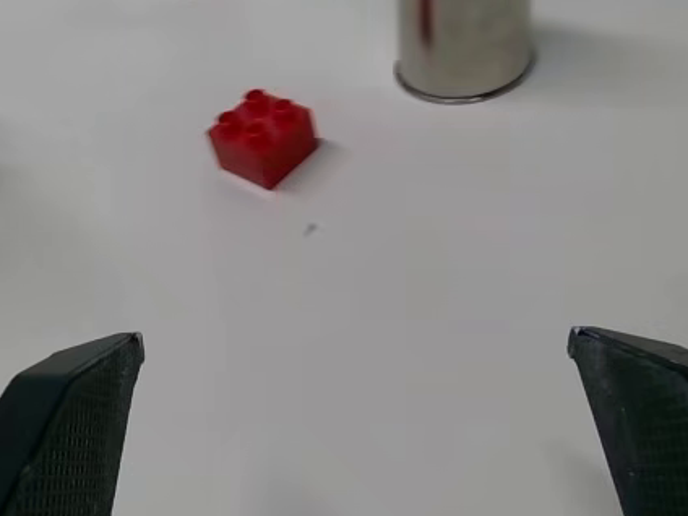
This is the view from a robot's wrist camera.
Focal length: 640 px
### Calculate the distance from the spot at (554, 60) to the red block @ (263, 137).
Roughly 12.4 centimetres

### Calculate the distance from the spot at (17, 432) to the spot at (197, 0).
Roughly 36.0 centimetres

### Calculate the distance from the spot at (343, 200) to the spot at (341, 192).
Roughly 0.4 centimetres

### Calculate the distance from the spot at (288, 120) to the spot at (279, 141).
Roughly 1.1 centimetres

### Looking at this photo, is the spot at (279, 141) or the spot at (17, 432) farther from where the picture was taken?
The spot at (279, 141)

### Depth comparison between the spot at (343, 200) and the spot at (197, 0): which is farther?
The spot at (197, 0)

### Please verify whether the lens is less than 35 centimetres from the red block @ (263, 137). Answer yes or no.
Yes

### Let me know the depth of the spot at (288, 120).
Roughly 25.1 centimetres

